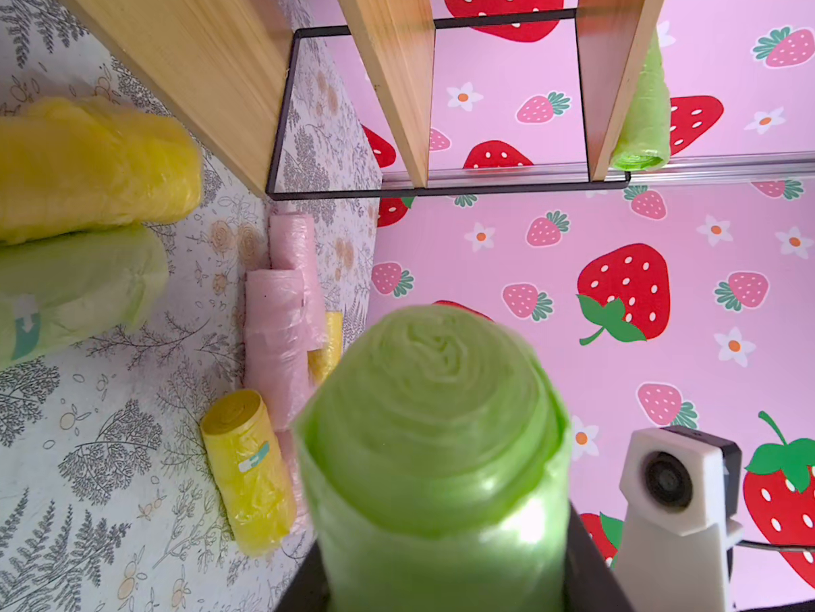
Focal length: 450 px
Range to the yellow roll @ (250,473) (centimetres)? about 36.7 centimeters
Distance, the pink roll @ (291,225) to the yellow roll @ (250,473) (centimetres)? about 21.3 centimeters
I need the length of the yellow roll @ (250,473). In centimetres, please. about 13.1 centimeters
What's the camera depth reading for the pink roll @ (291,225) (centimetres)? about 46.1 centimeters
